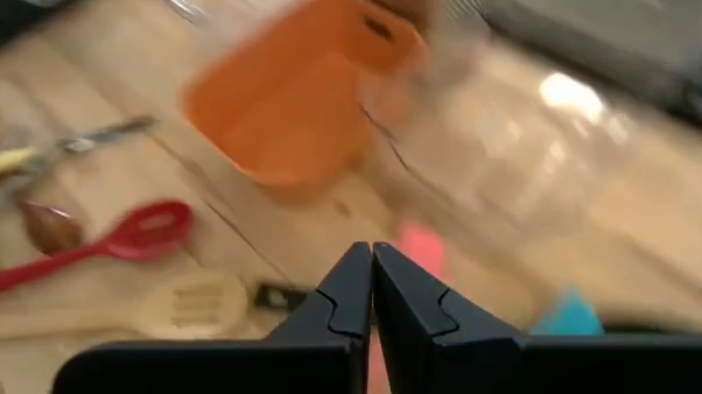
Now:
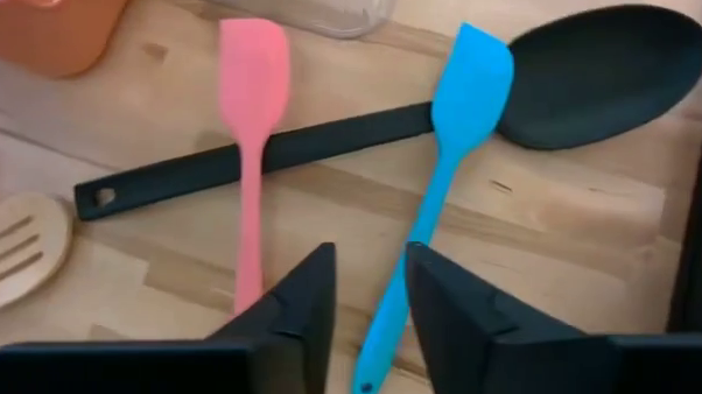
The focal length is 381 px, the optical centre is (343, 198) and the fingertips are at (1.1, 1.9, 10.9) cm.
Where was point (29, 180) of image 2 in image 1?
[230, 262]
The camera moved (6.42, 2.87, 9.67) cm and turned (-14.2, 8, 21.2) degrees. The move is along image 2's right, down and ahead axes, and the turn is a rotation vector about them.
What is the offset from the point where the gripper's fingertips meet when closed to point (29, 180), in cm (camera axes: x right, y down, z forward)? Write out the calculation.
Same point in image 1: (230, 262)
Lens distortion: small
Without the rotation = (230, 262) rotated by (14.2, -8, -21.2) degrees = (189, 217)
Disparity in x = 189 − 29 = 160 px
Pixels from centre = 189 − 343 = -154 px
Depth = (focal length × move right − pixels from centre × move ahead) / disparity = (381 × 6.42 − (-154) × 9.67) / 160 = (2446.02 − (-1489.18)) / 160 = 3935.2 / 160 = 24.6 cm
Right of the camera ≈ -20.5 cm
Down from the camera ≈ -1.2 cm
From the fingertips = (right, down, depth) − fingertips = (-20.5, -1.2, 24.6) − (1.1, 1.9, 10.9) = (-21.6, -3.1, 13.7) cm
Between the fingers? no
